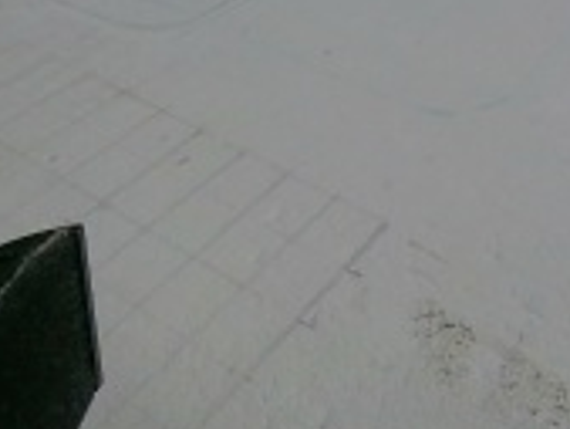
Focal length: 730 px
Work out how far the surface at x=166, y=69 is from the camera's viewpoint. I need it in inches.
11.7 inches.
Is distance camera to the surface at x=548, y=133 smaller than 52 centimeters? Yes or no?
Yes.
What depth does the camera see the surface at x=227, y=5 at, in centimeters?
33.4 centimeters.
